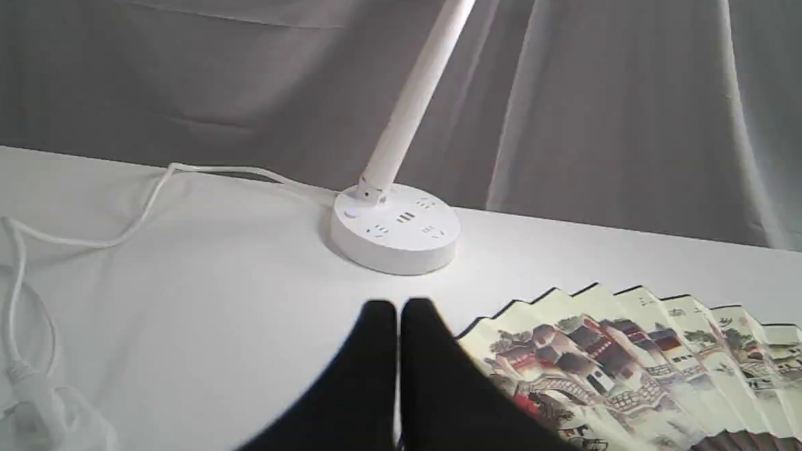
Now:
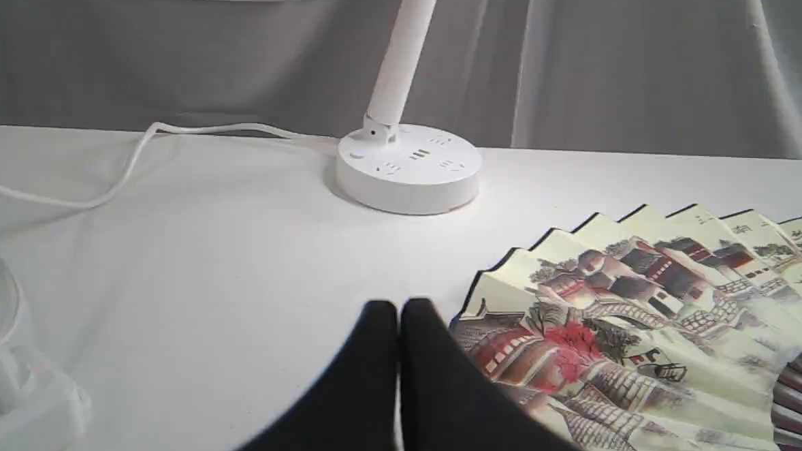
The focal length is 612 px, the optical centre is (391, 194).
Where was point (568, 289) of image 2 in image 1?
[521, 361]
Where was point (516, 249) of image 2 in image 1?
[481, 318]
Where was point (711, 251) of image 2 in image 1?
[646, 334]
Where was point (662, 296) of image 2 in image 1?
[598, 374]
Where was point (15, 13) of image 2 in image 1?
[30, 12]
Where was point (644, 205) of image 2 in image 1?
[596, 283]
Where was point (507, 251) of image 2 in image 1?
[473, 320]
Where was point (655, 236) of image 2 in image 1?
[602, 315]
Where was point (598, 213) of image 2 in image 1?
[555, 288]
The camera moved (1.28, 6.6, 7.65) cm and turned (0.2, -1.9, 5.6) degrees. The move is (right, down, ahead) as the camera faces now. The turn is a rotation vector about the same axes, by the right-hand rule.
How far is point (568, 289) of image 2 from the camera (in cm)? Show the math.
Match in image 1: (521, 361)
Lens distortion: small
Corrected for the turn = (521, 361) rotated by (-0.2, 1.9, -5.6) degrees = (558, 350)
Disparity in y = 350 - 289 = 61 px
Pixels from centre = 350 - 194 = 156 px
Depth = (focal length * move down - pixels from centre * move ahead) / disparity = (612 * 6.6 - 156 * 7.65) / 61 = (4039.2 - 1193.4) / 61 = 2845.8 / 61 = 46.7 cm
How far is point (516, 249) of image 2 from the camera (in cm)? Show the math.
Match in image 1: (481, 318)
Lens distortion: small
Corrected for the turn = (481, 318) rotated by (-0.2, 1.9, -5.6) degrees = (514, 311)
Disparity in y = 311 - 249 = 62 px
Pixels from centre = 311 - 194 = 117 px
Depth = (focal length * move down - pixels from centre * move ahead) / disparity = (612 * 6.6 - 117 * 7.65) / 62 = (4039.2 - 895.05) / 62 = 3144.15 / 62 = 50.7 cm
